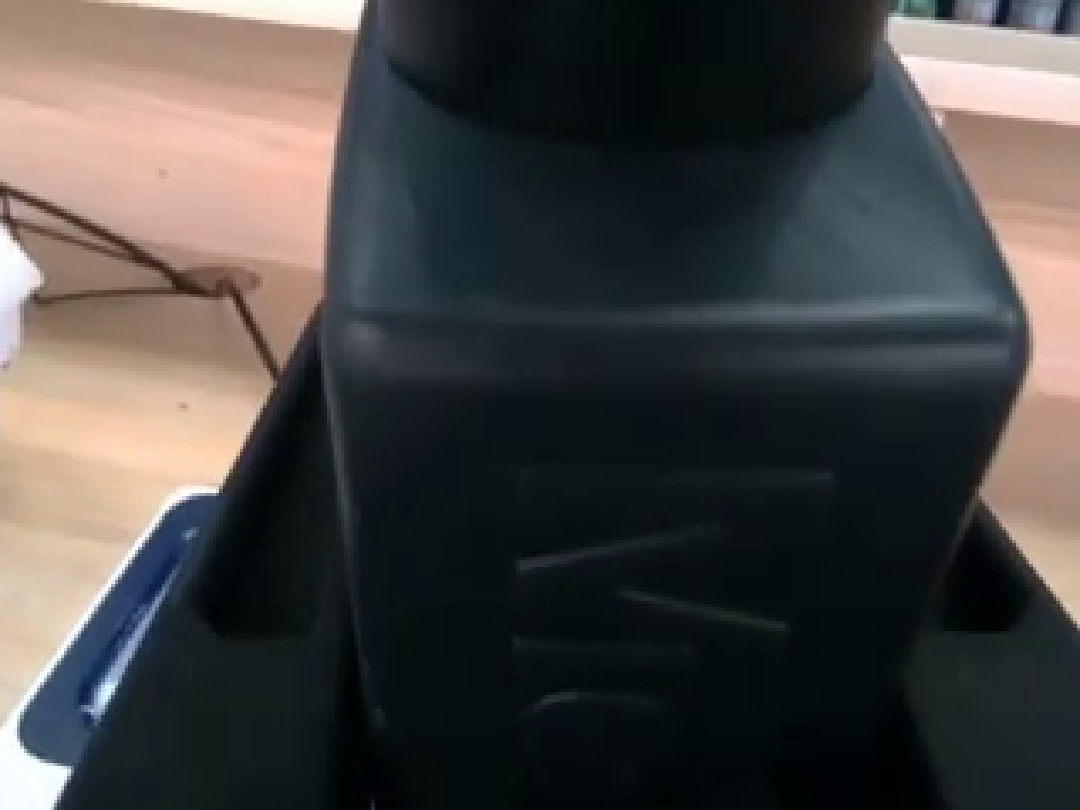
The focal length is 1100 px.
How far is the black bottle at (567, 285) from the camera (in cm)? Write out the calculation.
Physical span ≈ 3.6 cm
Edge pixels: (325, 285), (1010, 285)
Span in the image = 1010 − 325 = 685 px
Depth = focal length × physical span ÷ span in the image = 1100 × 3.6 ÷ 685 = 5.8 cm
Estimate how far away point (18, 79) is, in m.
0.61
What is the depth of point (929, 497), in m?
0.06
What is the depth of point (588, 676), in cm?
6.9
